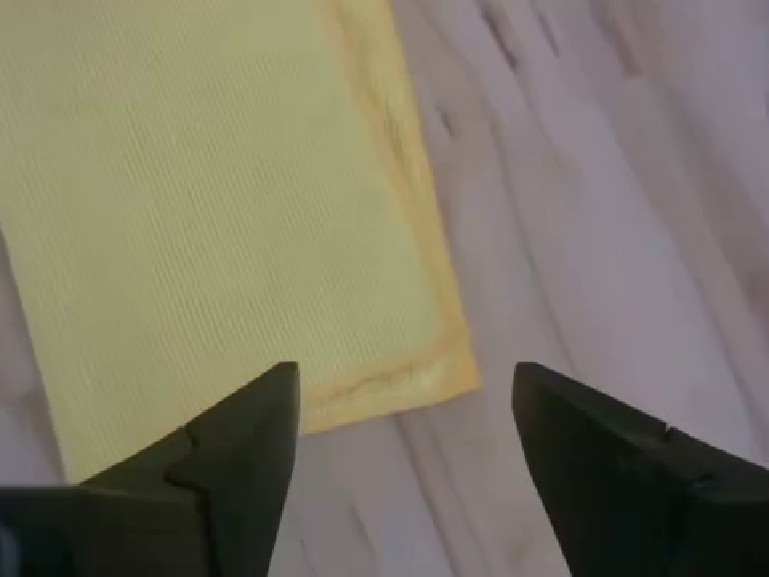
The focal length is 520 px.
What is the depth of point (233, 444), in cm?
6.9
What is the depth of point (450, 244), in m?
0.200
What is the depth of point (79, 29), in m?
0.196
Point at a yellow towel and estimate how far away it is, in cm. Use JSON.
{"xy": [197, 129], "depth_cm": 19.6}
